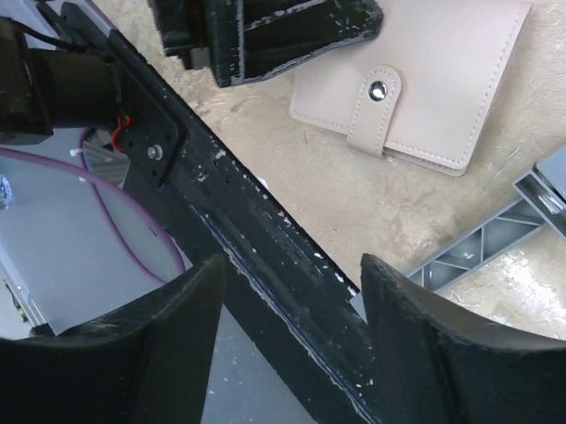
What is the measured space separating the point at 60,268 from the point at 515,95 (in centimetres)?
57.2

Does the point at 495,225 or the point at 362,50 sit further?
the point at 362,50

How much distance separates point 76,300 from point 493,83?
1.816 ft

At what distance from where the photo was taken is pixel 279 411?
304mm

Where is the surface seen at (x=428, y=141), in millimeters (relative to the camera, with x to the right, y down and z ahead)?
(71, -34, 175)

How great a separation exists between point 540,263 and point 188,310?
169 mm

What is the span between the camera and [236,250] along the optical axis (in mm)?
295

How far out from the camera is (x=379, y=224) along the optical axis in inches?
8.67

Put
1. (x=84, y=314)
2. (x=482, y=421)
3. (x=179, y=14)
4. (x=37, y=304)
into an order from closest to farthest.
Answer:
(x=482, y=421)
(x=179, y=14)
(x=84, y=314)
(x=37, y=304)

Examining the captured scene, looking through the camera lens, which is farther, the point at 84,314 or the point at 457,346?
the point at 84,314

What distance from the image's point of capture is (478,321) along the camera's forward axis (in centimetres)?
7.8

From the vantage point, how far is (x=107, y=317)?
0.09 m

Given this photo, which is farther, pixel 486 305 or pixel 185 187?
pixel 185 187

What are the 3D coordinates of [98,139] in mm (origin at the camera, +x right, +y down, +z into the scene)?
(-190, -75, 382)

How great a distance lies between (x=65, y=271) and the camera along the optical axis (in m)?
0.52

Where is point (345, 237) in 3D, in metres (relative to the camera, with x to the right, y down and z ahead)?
(0.041, 0.016, 0.237)

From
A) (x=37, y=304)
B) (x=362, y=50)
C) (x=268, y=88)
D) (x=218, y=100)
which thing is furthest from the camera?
(x=37, y=304)

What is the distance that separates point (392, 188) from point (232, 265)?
14.8 centimetres

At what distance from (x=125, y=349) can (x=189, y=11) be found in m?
0.12

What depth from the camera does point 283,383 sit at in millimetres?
293

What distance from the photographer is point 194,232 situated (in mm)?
320

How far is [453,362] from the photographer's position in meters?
0.06

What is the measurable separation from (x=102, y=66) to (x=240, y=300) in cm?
23.0
